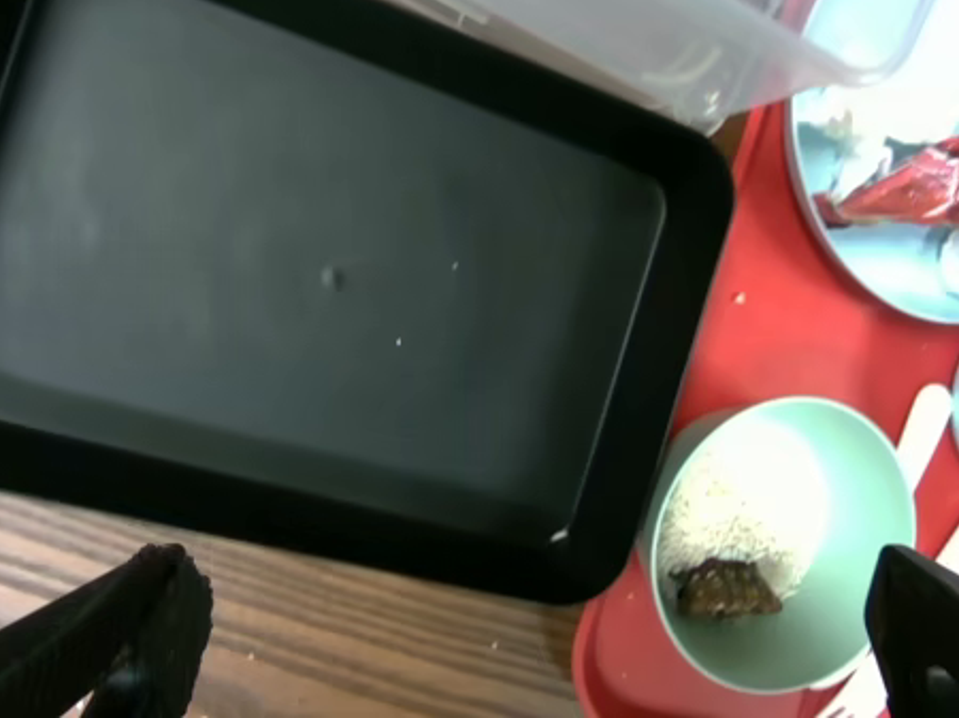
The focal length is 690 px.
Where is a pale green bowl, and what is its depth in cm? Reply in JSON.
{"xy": [795, 650], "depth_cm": 28.6}
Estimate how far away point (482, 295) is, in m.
0.281
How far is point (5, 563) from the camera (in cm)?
24.3
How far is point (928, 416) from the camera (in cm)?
33.6
